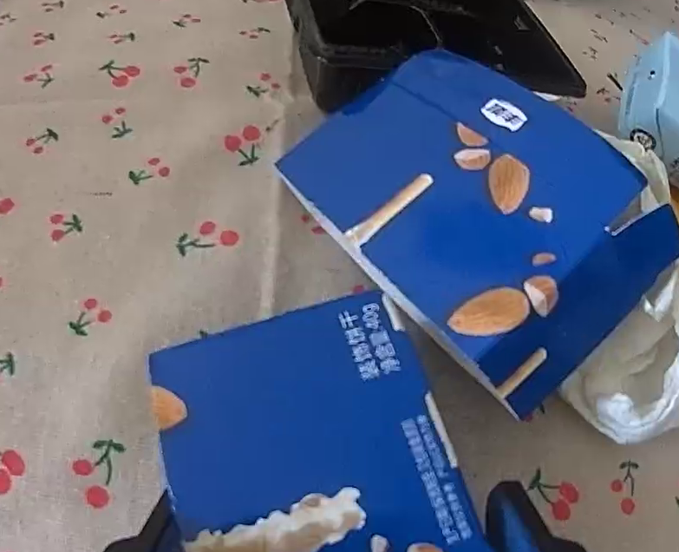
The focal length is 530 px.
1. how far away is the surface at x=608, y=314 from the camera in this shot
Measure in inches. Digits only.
4.7
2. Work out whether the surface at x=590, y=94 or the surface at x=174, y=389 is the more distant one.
surface at x=590, y=94
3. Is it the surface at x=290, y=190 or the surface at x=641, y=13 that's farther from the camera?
surface at x=641, y=13
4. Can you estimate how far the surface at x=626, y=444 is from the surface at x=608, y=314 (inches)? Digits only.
2.3
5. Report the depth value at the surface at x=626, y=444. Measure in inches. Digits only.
5.8
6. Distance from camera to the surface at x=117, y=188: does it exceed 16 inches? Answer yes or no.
no
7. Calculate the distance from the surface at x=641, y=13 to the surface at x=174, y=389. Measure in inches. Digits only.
17.5
